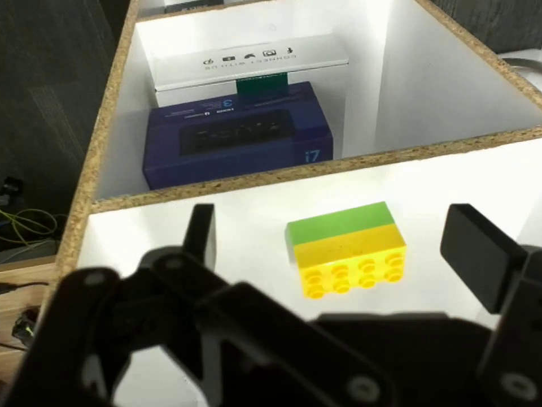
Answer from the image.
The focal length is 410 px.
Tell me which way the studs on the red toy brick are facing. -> There is no red toy brick in view; the toy bricks are green and yellow.
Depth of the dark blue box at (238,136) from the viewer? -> 15.5 in
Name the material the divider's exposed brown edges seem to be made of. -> Particleboard
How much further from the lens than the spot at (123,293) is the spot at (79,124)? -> 51.0 in
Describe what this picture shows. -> A black gripper is held over a white compartment containing joined toy bricks, with boxes in the compartment behind it.
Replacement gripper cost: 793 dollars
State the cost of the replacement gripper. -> The replacement gripper costs 793 dollars.
